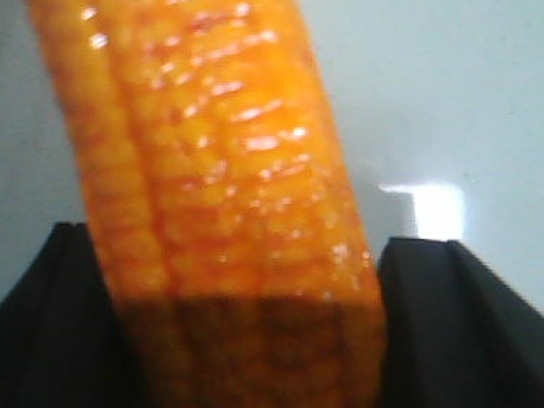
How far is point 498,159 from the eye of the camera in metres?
0.137

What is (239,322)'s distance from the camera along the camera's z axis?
87 mm

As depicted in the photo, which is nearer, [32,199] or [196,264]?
[196,264]

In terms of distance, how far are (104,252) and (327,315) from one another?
2.9 cm

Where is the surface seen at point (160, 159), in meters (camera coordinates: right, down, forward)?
(-0.014, -0.005, 0.083)

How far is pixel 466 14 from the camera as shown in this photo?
128 millimetres

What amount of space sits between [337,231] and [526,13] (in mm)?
72

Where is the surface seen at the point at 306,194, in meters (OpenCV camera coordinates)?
(0.004, -0.001, 0.086)

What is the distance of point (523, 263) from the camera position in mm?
143

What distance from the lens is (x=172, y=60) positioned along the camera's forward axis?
8.1 cm

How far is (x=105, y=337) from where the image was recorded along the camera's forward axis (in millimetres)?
87

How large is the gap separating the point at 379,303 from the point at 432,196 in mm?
48

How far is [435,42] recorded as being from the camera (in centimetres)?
12.9

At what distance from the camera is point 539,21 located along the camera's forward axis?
0.131 meters

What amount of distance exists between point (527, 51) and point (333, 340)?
3.01 inches

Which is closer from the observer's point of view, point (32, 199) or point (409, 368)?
point (409, 368)

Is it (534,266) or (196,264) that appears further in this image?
(534,266)

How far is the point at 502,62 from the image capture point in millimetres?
132

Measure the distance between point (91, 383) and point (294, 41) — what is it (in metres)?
0.047

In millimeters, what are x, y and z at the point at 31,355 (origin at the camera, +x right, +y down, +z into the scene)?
(-28, 18, 83)

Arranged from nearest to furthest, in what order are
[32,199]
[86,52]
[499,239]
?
[86,52] < [32,199] < [499,239]

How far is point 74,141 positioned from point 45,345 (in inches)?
0.98

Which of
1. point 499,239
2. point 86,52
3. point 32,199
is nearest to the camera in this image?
point 86,52
